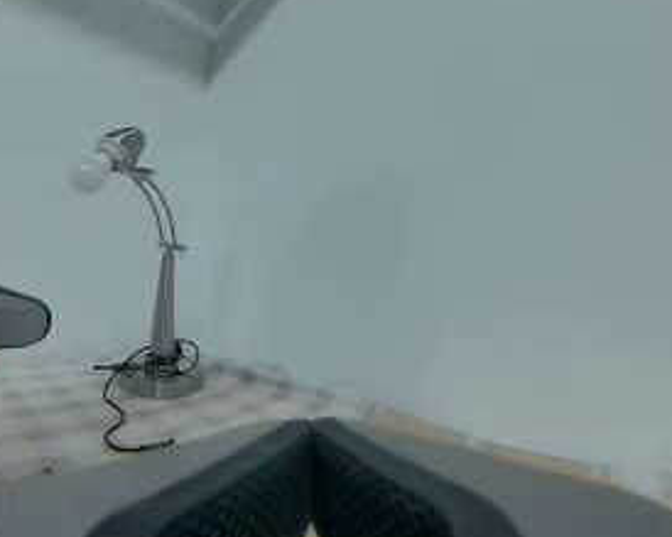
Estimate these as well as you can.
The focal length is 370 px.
Q1. Can you see whether the surface at x=145, y=62 or the surface at x=442, y=427 is farther from the camera?
A1. The surface at x=145, y=62 is farther.

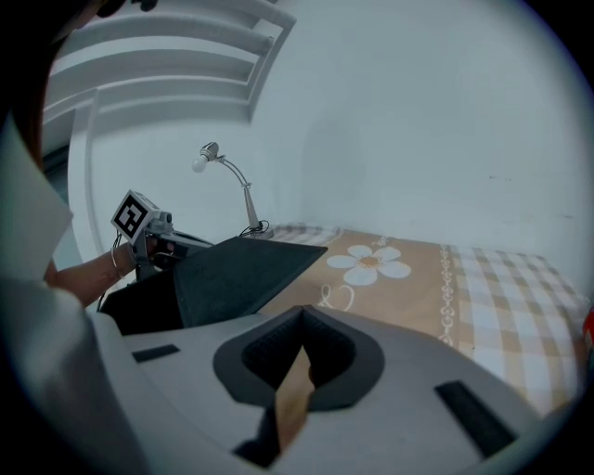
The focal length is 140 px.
Q2. Can you see whether the surface at x=200, y=213 or the surface at x=208, y=149 is farther from the camera?
A2. The surface at x=200, y=213 is farther.

